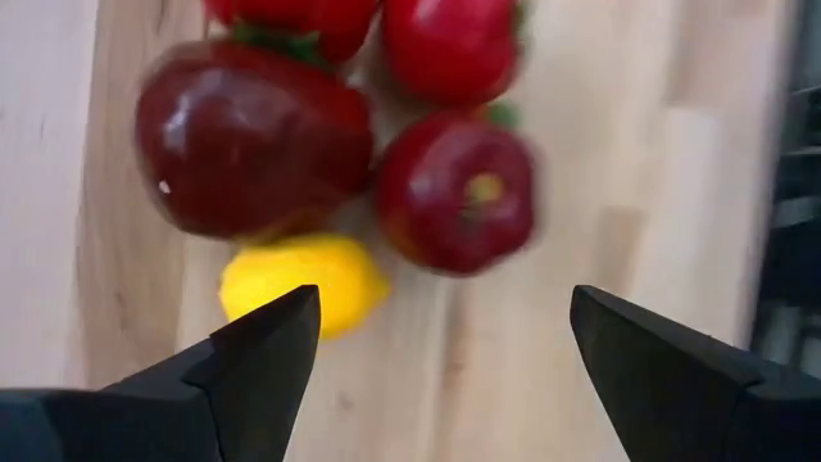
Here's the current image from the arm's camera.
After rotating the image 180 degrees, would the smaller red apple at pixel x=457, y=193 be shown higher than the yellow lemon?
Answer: no
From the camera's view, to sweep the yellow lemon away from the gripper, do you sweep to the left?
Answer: yes
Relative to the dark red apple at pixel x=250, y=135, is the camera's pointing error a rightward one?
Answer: yes
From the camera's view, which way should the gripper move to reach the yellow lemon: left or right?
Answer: left
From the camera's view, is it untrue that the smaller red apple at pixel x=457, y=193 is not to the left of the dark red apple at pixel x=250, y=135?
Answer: no
